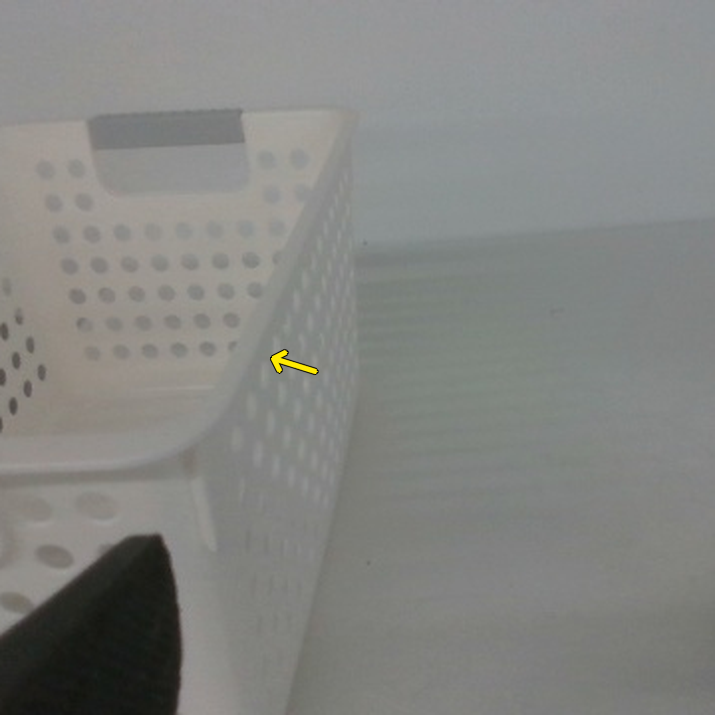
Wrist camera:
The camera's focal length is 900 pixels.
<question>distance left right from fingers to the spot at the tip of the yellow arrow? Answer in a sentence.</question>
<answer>For the fingers to line up with the spot at the tip of the yellow arrow, the hand should shift 4.9 cm to the left.</answer>
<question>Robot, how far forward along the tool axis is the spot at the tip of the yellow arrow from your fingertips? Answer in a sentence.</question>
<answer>Counting only the direction the gripper points, the spot at the tip of the yellow arrow is ahead of the jaw tips by 14.0 cm.</answer>
